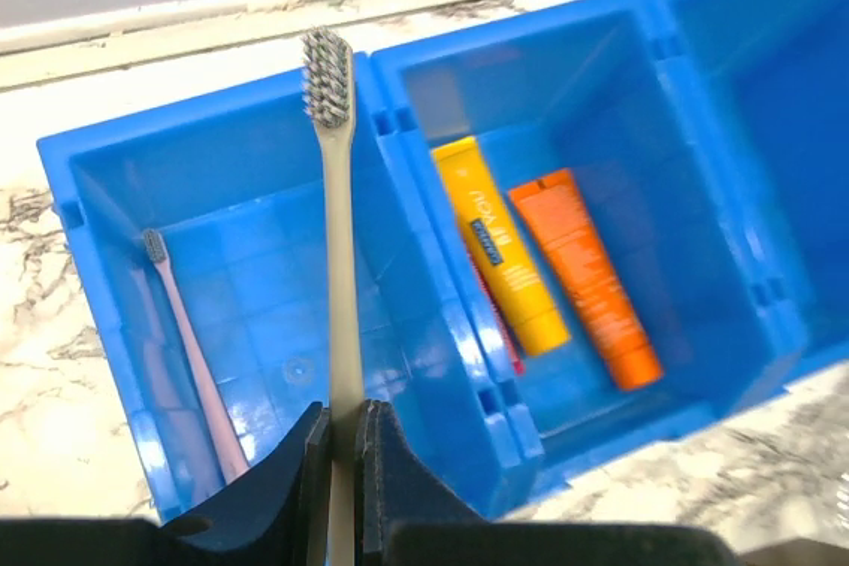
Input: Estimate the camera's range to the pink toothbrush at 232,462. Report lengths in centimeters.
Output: 33.7 centimeters or so.
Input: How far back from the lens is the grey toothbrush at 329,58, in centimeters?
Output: The grey toothbrush at 329,58 sits about 12.6 centimeters away.
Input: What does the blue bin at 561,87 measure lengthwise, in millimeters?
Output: Somewhere around 242 millimeters.
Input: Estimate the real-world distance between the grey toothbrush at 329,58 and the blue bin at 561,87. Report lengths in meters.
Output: Approximately 0.279 meters.
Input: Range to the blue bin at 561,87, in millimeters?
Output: It's about 357 millimeters away.
